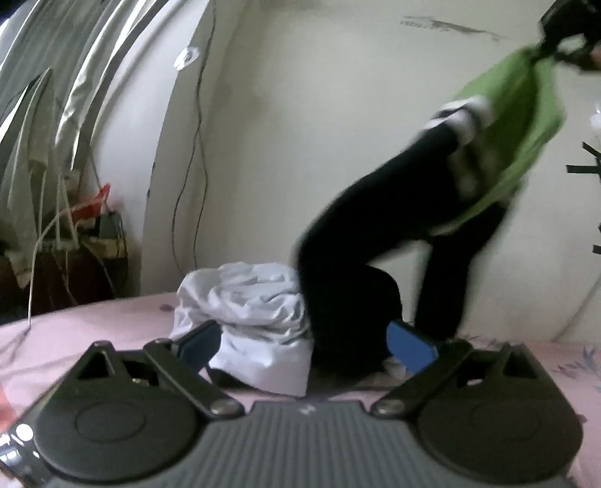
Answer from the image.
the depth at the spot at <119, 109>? 545 mm
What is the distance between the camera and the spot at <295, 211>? 578 mm
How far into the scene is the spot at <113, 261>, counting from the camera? 511 mm
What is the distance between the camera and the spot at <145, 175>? 519 mm
